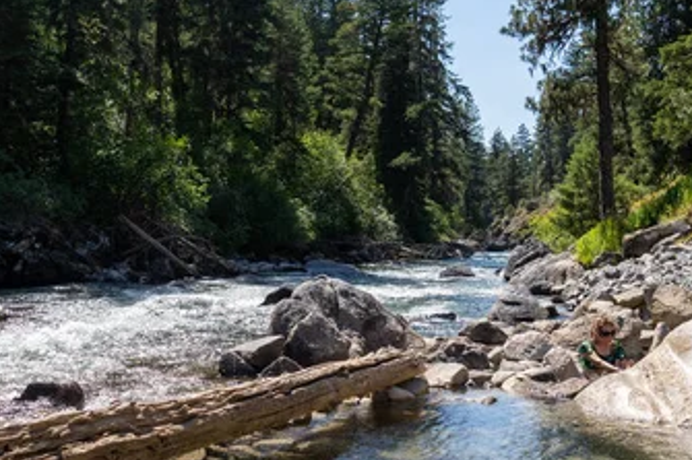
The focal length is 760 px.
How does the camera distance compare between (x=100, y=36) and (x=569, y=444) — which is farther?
(x=100, y=36)

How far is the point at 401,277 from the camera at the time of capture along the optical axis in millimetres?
29778

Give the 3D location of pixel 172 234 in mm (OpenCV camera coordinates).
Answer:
(-5945, 152, 27164)

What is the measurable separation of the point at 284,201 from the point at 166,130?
6.02 meters

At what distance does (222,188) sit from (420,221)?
74.5 ft

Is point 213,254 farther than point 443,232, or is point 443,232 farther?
point 443,232

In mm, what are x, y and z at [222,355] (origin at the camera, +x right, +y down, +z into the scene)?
(-1813, 1876, 11506)

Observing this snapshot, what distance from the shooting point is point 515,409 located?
951 cm

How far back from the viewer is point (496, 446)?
8.01 metres

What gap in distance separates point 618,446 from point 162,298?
540 inches

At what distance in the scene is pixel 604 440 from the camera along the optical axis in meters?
7.87

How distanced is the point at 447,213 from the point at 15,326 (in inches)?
2117

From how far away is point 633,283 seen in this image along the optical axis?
16.2m

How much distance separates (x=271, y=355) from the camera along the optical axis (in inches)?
450

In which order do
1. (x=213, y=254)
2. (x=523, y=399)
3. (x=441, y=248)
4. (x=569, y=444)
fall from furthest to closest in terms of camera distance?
1. (x=441, y=248)
2. (x=213, y=254)
3. (x=523, y=399)
4. (x=569, y=444)

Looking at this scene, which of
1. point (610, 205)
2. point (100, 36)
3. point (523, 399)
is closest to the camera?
point (523, 399)

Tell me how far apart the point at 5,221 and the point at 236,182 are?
13182 millimetres

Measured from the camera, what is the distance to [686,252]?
16.4 m

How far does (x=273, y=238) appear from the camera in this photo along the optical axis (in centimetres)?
3407

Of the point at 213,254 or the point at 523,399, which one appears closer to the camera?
the point at 523,399

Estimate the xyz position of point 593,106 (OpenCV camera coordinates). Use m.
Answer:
(7.92, -3.97, 23.49)

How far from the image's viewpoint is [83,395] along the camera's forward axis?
383 inches

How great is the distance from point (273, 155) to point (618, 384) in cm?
3217
